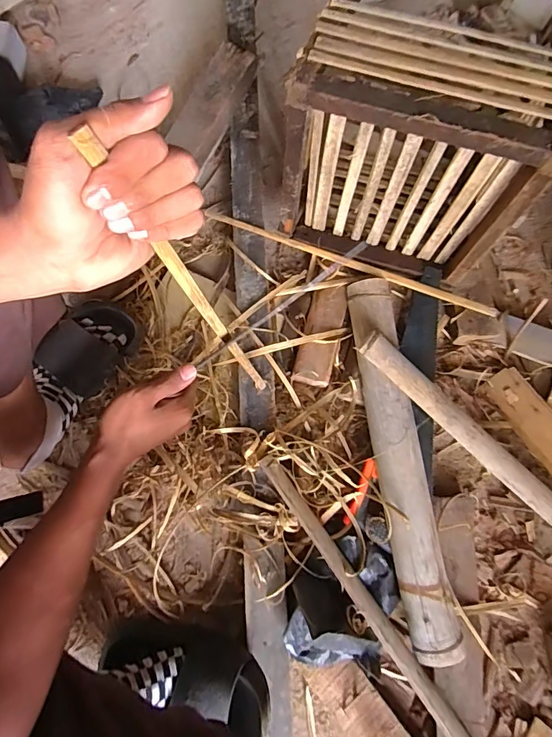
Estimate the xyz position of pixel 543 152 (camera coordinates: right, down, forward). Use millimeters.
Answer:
(258, -212, 398)

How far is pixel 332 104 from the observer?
0.423 meters

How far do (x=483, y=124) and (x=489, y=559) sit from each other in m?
0.592

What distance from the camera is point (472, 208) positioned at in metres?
0.536

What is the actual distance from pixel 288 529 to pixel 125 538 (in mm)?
242

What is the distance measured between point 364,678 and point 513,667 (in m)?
0.216

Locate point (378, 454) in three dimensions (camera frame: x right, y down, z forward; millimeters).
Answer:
(143, 114, 615)

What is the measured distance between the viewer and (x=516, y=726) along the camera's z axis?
0.621 meters

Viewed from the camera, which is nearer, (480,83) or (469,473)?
(480,83)

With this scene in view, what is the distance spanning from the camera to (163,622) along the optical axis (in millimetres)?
635

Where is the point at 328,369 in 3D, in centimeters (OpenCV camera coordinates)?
(8.0, -0.6, 66.0)

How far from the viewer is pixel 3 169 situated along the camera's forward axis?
292 mm

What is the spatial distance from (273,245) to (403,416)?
0.365 m

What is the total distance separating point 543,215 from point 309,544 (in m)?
0.698

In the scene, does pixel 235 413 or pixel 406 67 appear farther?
pixel 235 413

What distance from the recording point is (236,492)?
61.5 centimetres

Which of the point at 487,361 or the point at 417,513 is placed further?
the point at 487,361

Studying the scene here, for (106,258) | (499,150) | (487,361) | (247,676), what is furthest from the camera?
(487,361)

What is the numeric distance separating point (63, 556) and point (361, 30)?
0.593 m

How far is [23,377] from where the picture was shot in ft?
1.653

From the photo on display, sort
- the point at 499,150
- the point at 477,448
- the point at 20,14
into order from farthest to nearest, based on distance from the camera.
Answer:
1. the point at 20,14
2. the point at 477,448
3. the point at 499,150

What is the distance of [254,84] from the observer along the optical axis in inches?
28.33

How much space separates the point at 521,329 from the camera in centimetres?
69.3
